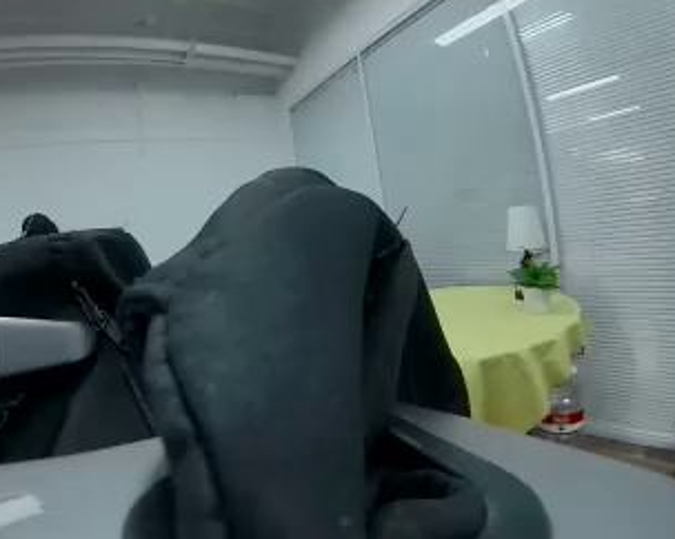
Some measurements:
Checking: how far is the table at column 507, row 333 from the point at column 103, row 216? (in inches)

115 in

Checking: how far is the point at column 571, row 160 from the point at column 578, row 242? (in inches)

15 in

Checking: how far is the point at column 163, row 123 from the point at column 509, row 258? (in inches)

117 in

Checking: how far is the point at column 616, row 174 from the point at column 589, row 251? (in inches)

14 in

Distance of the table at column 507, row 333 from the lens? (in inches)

38 in

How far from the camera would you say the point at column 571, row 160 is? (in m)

1.25 m

